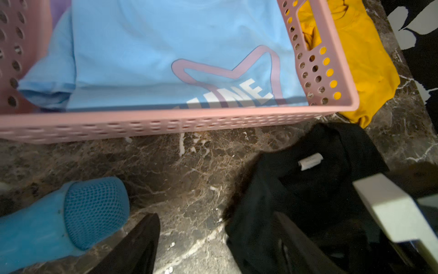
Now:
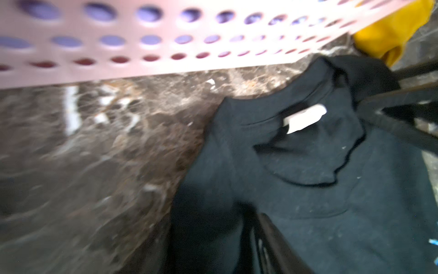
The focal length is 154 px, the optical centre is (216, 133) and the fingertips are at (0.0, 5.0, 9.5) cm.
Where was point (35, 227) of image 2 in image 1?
[164, 199]
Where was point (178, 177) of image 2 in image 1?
[226, 184]
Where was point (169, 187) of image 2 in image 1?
[221, 189]
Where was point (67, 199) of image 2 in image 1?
[177, 188]
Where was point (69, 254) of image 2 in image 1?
[176, 216]
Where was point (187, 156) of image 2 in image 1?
[231, 173]
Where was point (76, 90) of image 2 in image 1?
[184, 135]
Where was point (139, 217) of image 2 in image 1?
[207, 203]
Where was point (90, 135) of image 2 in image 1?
[188, 157]
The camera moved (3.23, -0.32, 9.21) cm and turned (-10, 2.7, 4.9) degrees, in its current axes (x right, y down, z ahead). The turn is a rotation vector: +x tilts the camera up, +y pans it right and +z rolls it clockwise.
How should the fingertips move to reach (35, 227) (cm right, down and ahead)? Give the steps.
Match in image 1: (164, 199)
Lens distortion: small
With the camera's turn undone = (164, 199) rotated by (10, -2.7, -4.9) degrees = (164, 174)
Shift in x = 164 - 35 = 129 px
Pixels from centre = 164 - 216 = -52 px
Depth = (focal length * move right - pixels from centre * move ahead) / shift = (154 * 3.23 - (-52) * 9.21) / 129 = (497.42 - (-478.92)) / 129 = 976.34 / 129 = 7.6 cm
Right of the camera ≈ -8.9 cm
Down from the camera ≈ 4.4 cm
Offset = (right, down, depth) - fingertips = (-8.9, 4.4, 7.6) - (0.0, 5.0, 9.5) = (-8.9, -0.6, -1.9) cm
Between the fingers? no
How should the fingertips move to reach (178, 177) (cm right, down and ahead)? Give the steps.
Match in image 1: (226, 184)
Lens distortion: small
With the camera's turn undone = (226, 184) rotated by (10, -2.7, -4.9) degrees = (221, 155)
Shift in x = 221 - 178 = 43 px
Pixels from centre = 221 - 216 = 5 px
Depth = (focal length * move right - pixels from centre * move ahead) / shift = (154 * 3.23 - 5 * 9.21) / 43 = (497.42 - 46.05) / 43 = 451.37 / 43 = 10.5 cm
Right of the camera ≈ -2.6 cm
Down from the camera ≈ 2.8 cm
Offset = (right, down, depth) - fingertips = (-2.6, 2.8, 10.5) - (0.0, 5.0, 9.5) = (-2.6, -2.2, 1.0) cm
Between the fingers? no
